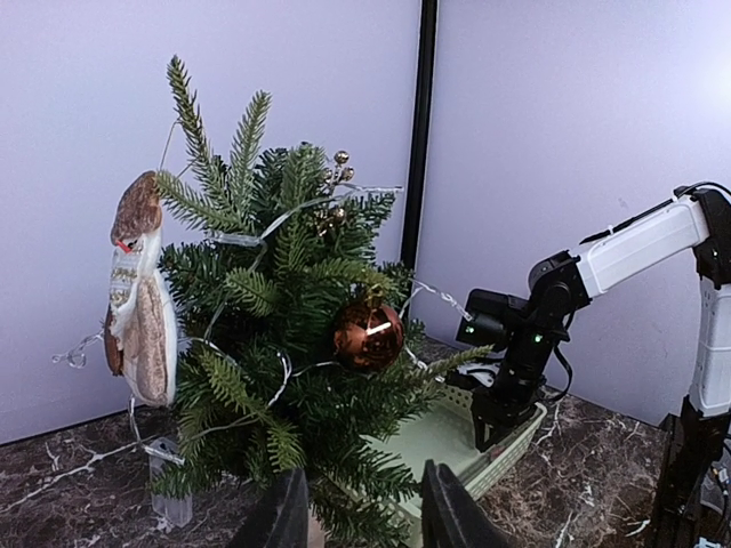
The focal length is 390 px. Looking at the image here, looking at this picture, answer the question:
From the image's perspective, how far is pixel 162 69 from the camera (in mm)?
489

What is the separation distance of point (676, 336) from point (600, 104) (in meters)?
0.482

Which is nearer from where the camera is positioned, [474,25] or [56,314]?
[56,314]

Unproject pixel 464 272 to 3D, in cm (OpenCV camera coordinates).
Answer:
(26.6, -0.8, 93.5)

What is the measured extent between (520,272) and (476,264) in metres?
0.114

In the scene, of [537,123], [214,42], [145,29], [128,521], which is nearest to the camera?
[128,521]

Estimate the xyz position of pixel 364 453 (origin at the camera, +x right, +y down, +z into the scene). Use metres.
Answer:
(0.006, 0.118, 0.242)

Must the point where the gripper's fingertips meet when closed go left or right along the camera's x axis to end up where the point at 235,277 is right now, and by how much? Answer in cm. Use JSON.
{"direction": "left", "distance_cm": 5.8}

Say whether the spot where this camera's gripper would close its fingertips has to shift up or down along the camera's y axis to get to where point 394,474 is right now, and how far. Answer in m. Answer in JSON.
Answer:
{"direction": "down", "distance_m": 0.073}

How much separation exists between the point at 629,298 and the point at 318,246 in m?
0.699

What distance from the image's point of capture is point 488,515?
415 mm

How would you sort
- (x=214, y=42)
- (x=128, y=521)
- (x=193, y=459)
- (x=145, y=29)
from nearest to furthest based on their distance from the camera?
1. (x=193, y=459)
2. (x=128, y=521)
3. (x=145, y=29)
4. (x=214, y=42)

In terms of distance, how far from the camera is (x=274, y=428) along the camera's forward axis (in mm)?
223

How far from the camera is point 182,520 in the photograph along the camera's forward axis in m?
0.250

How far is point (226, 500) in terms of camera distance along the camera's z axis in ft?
1.361

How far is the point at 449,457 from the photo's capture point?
0.527m

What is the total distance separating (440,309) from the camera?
0.994 metres

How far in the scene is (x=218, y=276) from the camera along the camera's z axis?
8.94 inches

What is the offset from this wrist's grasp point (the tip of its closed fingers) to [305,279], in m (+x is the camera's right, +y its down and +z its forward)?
(-0.031, -0.052, 0.133)

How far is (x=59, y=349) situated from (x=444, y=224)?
2.830ft

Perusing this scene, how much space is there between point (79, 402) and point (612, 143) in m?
1.070

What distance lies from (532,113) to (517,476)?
703 mm

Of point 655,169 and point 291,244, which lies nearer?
point 291,244

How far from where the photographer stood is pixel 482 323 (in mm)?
452

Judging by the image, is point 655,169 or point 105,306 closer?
point 105,306

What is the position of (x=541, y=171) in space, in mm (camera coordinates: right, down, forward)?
(396, -220, 748)

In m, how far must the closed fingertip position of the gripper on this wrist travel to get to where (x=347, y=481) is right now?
0.171
